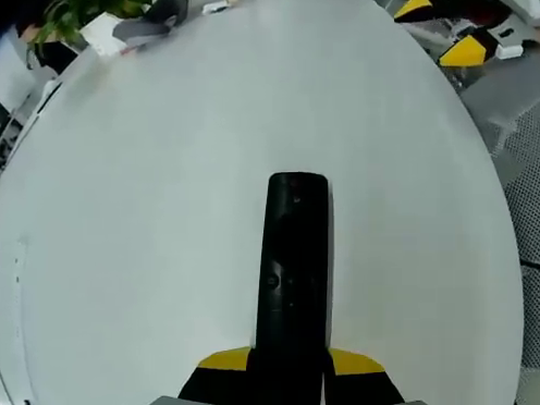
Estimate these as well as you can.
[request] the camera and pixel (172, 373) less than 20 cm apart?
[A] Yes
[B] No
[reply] [A] Yes
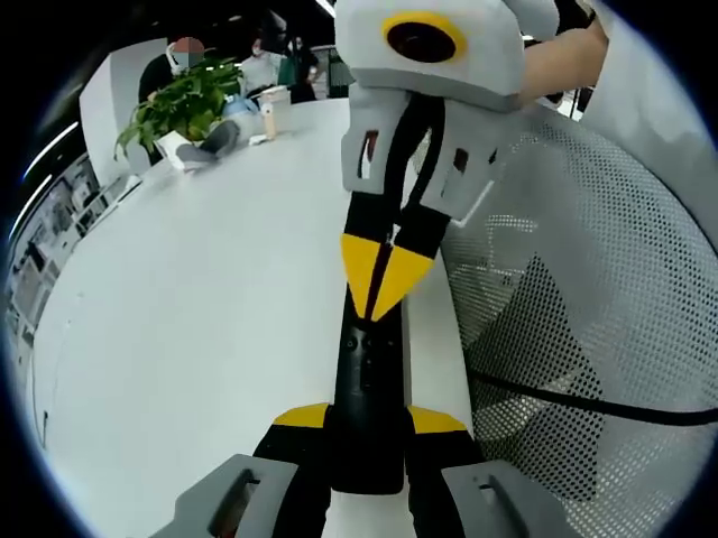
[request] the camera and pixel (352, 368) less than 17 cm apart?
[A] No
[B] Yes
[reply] [B] Yes
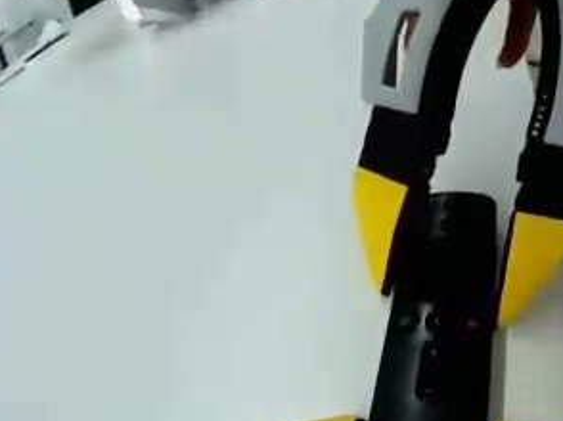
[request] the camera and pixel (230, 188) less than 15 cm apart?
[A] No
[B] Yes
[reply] [A] No
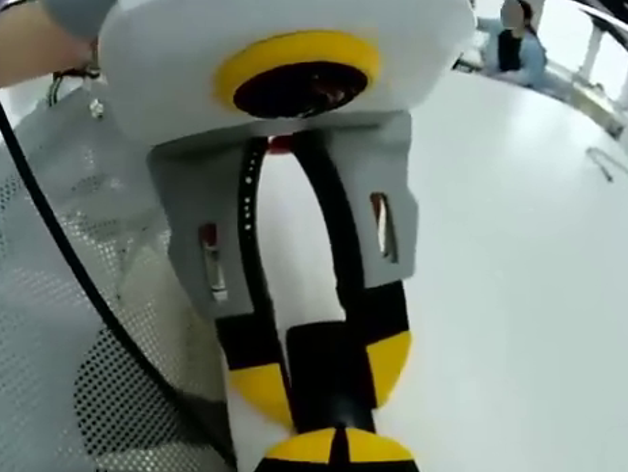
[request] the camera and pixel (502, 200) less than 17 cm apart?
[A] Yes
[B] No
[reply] [B] No
